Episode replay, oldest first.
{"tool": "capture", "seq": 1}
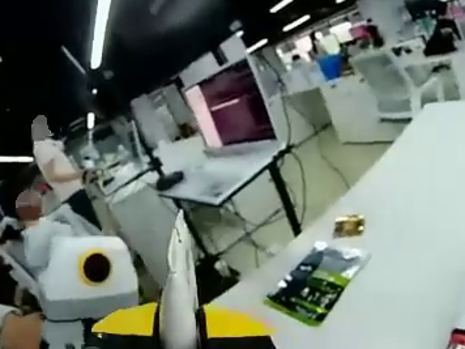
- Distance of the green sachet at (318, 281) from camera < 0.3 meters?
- No.
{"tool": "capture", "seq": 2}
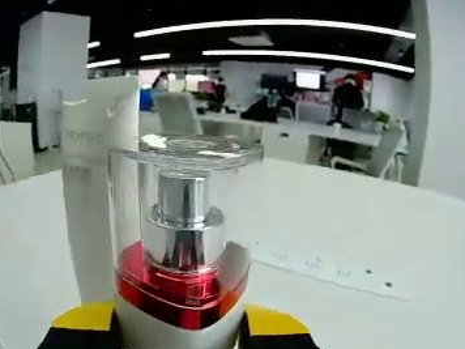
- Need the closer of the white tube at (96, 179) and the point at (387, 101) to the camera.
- The white tube at (96, 179).
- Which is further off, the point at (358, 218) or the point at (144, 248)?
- The point at (358, 218).
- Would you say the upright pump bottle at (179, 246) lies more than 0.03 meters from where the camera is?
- Yes.
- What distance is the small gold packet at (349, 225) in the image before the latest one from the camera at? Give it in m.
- 0.49 meters.
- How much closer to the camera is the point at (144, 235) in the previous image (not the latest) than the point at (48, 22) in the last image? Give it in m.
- 1.59 meters.
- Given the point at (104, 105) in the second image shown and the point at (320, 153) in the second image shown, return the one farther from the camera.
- The point at (320, 153) in the second image shown.
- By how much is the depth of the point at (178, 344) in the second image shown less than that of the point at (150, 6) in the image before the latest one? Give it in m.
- 0.55 meters.
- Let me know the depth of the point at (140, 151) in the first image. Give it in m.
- 1.30 meters.
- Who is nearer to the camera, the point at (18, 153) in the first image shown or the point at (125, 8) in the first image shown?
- The point at (125, 8) in the first image shown.
